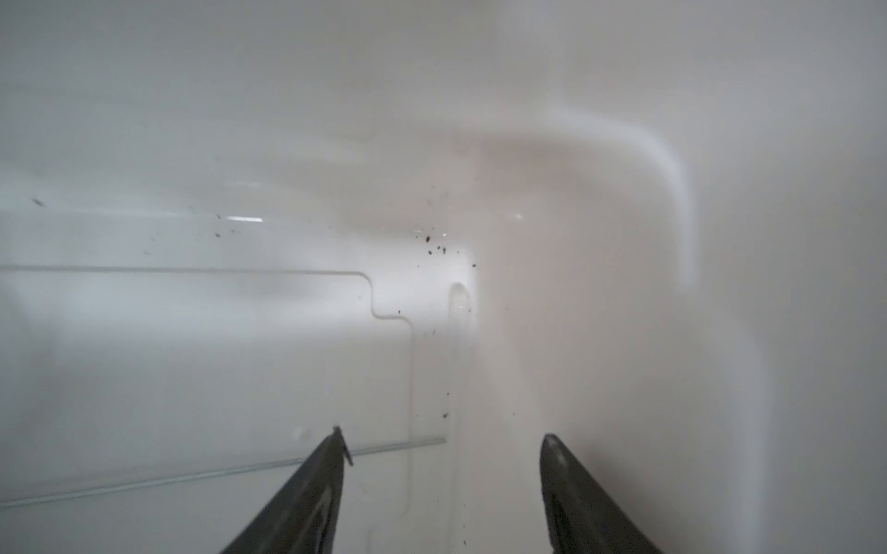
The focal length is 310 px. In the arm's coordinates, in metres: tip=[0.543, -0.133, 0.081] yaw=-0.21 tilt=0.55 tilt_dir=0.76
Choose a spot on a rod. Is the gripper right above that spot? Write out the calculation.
Rod: at (78, 493)
Where the gripper would land: (397, 385)
Gap right in the image ≈ -0.120 m
Gap up in the image ≈ -0.024 m
Image right, in the arm's axes = (cos(yaw), sin(yaw)) = (cos(-0.21), sin(-0.21)) = (0.978, -0.208)
Image up, in the arm's axes = (-sin(yaw), cos(yaw)) = (0.208, 0.978)
Move = gap right × image right + gap up × image up = -0.120 × (0.978, -0.208) + (-0.024) × (0.208, 0.978) = (-0.122, 0.001) m
Target = tip + move = (0.543, -0.133) + (-0.122, 0.001) = (0.421, -0.132) m
Distance to move = √((-0.122)² + 0.001²) = 0.122 m
Lined up (within 0.02 m)? 0.122 ≥ 0.02, so no
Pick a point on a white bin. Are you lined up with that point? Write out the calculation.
White bin: at (432, 229)
Where the gripper would land: (397, 385)
Gap right in the image ≈ 0.018 m
Gap up in the image ≈ 0.071 m
Image right, in the arm's axes = (cos(yaw), sin(yaw)) = (cos(-0.21), sin(-0.21)) = (0.978, -0.208)
Image up, in the arm's axes = (-sin(yaw), cos(yaw)) = (0.208, 0.978)
Move = gap right × image right + gap up × image up = 0.018 × (0.978, -0.208) + 0.071 × (0.208, 0.978) = (0.032, 0.066) m
Target = tip + move = (0.543, -0.133) + (0.032, 0.066) = (0.575, -0.067) m
Distance to move = √(0.032² + 0.066²) = 0.073 m
Lined up (within 0.02 m)? 0.073 ≥ 0.02, so no
